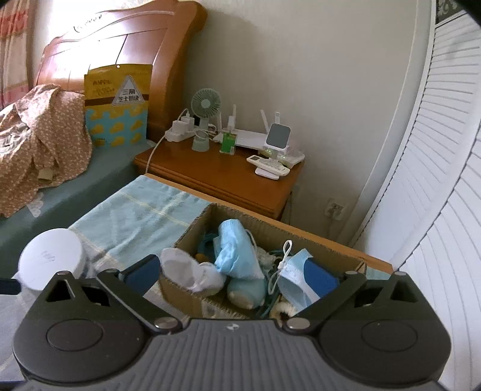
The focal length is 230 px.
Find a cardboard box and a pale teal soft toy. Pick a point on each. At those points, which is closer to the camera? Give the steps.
Cardboard box: at (192, 232), depth ≈ 27.2 cm
Pale teal soft toy: at (246, 290), depth ≈ 24.0 cm
Comparison: 24.0 < 27.2
Closer to the camera: pale teal soft toy
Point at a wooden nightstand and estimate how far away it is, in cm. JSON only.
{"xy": [222, 177], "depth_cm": 62.7}
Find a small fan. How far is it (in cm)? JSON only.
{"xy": [206, 105], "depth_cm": 67.7}
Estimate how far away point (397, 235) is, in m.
0.481
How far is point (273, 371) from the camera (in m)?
0.040
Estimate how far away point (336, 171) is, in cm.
81.8
